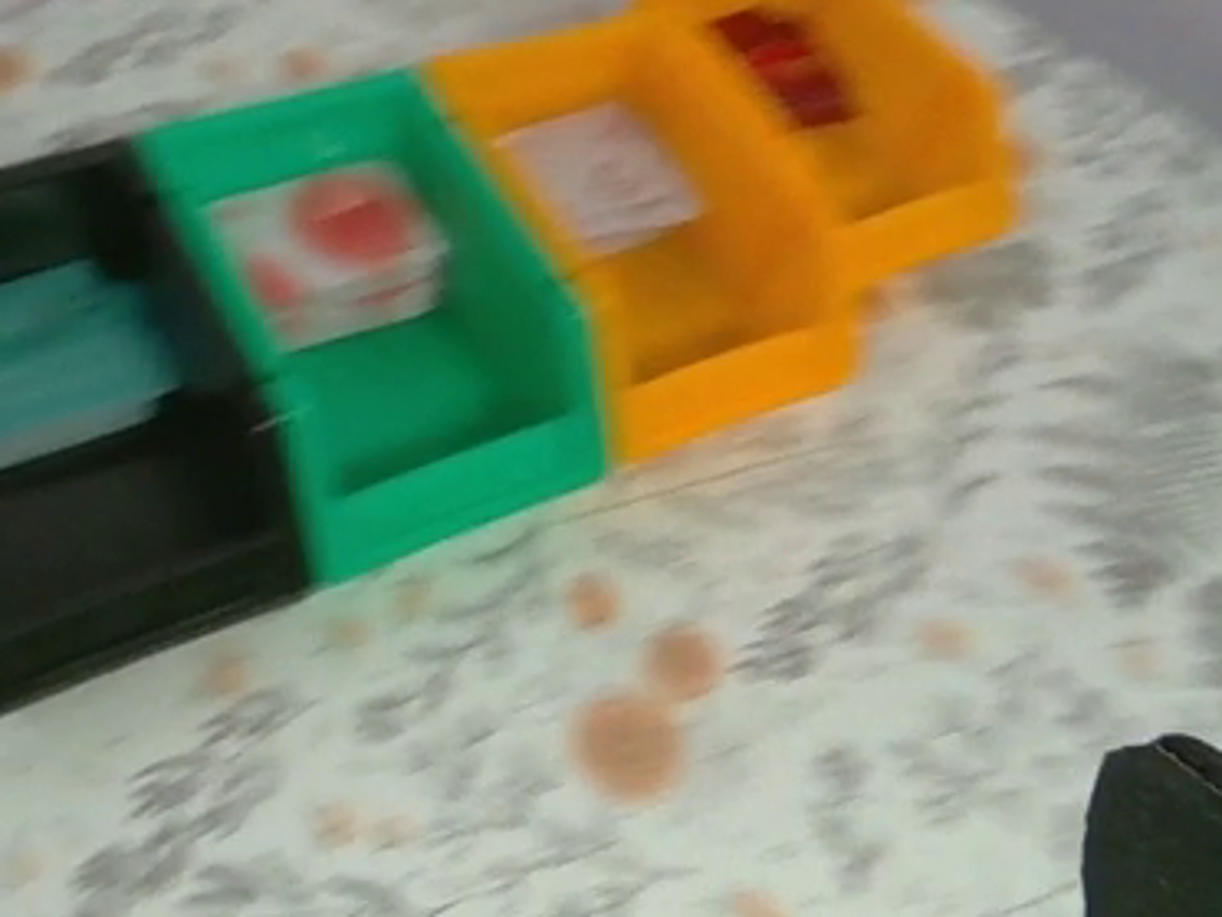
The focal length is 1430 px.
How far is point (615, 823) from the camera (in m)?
0.479
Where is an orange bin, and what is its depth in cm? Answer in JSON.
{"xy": [717, 307], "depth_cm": 62.4}
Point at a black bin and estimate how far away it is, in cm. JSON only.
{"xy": [110, 511], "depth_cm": 52.8}
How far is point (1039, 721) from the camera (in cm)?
52.3
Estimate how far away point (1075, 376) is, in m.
0.634
